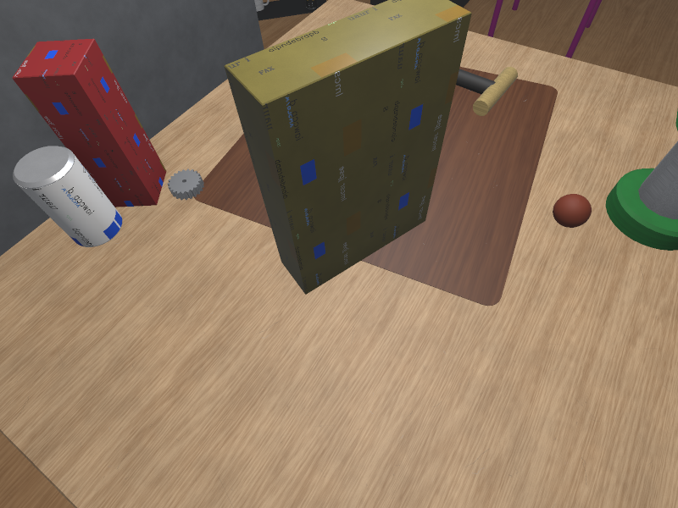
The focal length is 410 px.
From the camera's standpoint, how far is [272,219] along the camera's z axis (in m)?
0.426

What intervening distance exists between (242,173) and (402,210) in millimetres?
260

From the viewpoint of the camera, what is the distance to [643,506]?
0.358 m

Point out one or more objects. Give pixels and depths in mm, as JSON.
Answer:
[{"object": "box", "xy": [350, 129], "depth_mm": 332}, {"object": "gear", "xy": [186, 184], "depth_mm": 577}, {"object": "ball", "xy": [572, 210], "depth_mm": 497}]

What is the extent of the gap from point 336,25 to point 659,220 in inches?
17.46

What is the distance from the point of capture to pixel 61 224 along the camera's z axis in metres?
0.497

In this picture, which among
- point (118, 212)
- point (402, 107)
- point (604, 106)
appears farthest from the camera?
point (604, 106)

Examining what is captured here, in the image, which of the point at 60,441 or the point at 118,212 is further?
the point at 118,212

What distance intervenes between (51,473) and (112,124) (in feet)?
1.219

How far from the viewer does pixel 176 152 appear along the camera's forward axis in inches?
25.04

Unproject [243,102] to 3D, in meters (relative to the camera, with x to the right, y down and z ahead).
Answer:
(-0.070, -0.112, 0.297)

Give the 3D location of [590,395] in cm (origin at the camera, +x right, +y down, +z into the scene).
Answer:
(25.5, 14.4, 41.1)

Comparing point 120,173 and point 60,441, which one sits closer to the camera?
point 60,441

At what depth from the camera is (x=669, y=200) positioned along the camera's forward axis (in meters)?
0.471

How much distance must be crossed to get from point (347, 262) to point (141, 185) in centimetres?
29.6

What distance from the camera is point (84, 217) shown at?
1.622 ft

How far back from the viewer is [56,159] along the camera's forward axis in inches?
18.03

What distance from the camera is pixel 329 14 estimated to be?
854 millimetres
